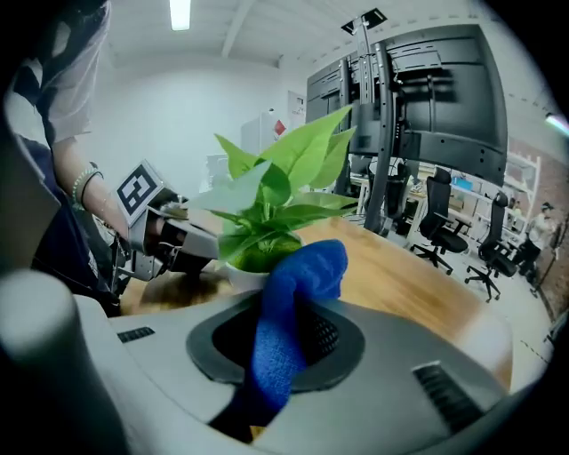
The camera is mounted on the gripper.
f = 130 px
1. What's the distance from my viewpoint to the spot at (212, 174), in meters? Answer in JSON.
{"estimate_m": 0.96}
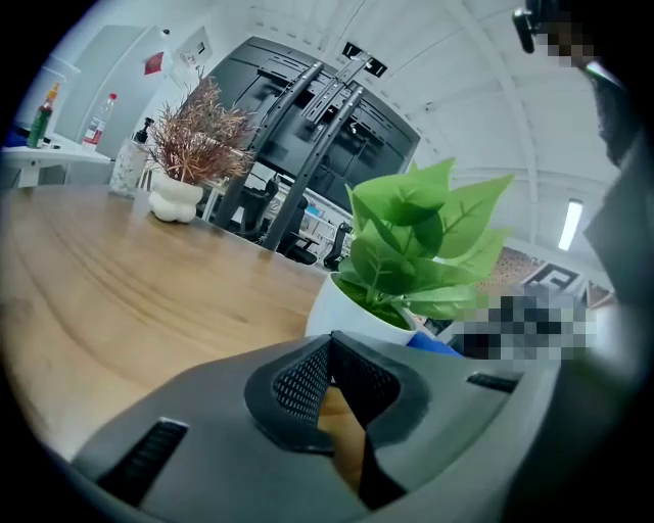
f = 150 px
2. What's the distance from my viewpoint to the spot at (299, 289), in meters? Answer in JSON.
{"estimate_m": 0.29}
